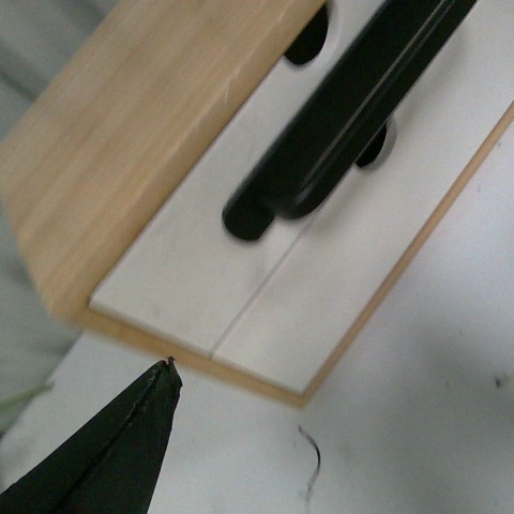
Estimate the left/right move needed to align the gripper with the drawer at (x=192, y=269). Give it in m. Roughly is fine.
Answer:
0.06 metres to the left
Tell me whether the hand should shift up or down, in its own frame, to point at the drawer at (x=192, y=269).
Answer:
down
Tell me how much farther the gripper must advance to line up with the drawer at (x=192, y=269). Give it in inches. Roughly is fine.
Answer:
4 inches
